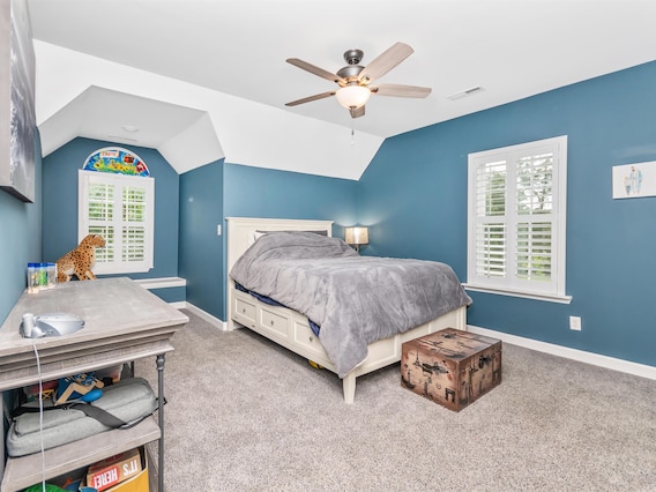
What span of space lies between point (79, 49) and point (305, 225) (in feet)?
9.45

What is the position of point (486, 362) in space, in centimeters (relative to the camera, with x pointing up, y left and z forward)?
(-83, -113, 244)

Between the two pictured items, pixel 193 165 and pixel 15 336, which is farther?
pixel 193 165

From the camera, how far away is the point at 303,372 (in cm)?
280

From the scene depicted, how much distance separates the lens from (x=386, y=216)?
16.0ft

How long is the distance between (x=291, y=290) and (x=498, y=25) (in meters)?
2.43

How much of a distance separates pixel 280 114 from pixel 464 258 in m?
2.71

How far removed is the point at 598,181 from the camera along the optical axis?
3036mm

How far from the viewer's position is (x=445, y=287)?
316 cm

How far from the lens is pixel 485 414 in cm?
217

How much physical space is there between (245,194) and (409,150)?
7.34 ft

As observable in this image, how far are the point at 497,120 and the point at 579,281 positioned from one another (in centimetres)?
183

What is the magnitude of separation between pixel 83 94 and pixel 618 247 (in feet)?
15.8

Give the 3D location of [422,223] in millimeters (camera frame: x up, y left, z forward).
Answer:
(291, -1216, 4404)

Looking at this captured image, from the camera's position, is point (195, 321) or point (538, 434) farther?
point (195, 321)

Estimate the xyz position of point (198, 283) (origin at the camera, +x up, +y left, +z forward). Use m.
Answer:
(-0.51, 1.76, 4.57)

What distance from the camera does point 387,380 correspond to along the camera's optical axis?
8.75 ft

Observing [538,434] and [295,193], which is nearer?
[538,434]

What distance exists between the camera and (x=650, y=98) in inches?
109

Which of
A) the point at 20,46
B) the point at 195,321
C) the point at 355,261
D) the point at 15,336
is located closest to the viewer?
the point at 15,336

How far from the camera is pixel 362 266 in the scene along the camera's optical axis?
9.77 feet

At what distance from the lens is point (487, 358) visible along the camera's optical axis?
2.45 meters

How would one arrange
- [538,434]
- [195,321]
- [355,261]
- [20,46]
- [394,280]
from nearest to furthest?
[20,46] → [538,434] → [394,280] → [355,261] → [195,321]
